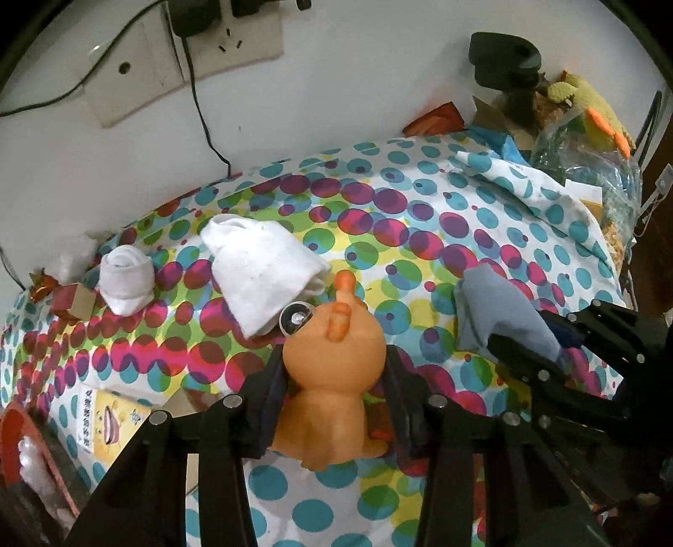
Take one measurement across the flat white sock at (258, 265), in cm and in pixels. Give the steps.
Real span ~ 5.8 cm
Opposite edges: (227, 304), (287, 230)
Apparent span = sqrt((287 - 227)**2 + (304 - 230)**2) = 95 px
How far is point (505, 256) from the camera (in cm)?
18.6
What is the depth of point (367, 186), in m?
0.225
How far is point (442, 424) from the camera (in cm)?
6.3
